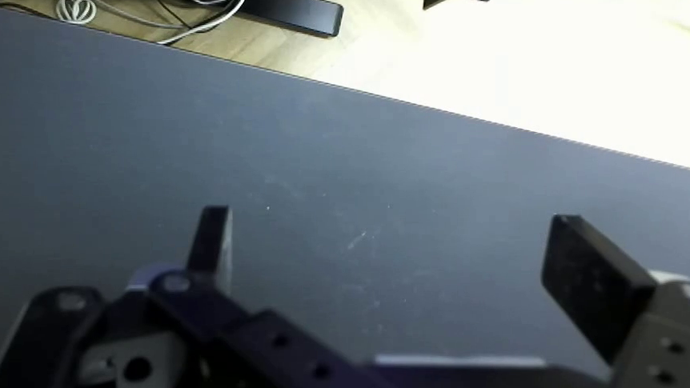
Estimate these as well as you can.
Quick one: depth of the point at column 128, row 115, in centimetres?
around 52.7 cm

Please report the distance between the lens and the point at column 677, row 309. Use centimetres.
around 11.9 cm

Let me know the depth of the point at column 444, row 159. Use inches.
around 24.0 in

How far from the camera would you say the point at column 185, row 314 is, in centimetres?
around 10.5 cm

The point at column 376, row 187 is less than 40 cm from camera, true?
no

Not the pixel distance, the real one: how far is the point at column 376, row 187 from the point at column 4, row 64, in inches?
around 14.5 in

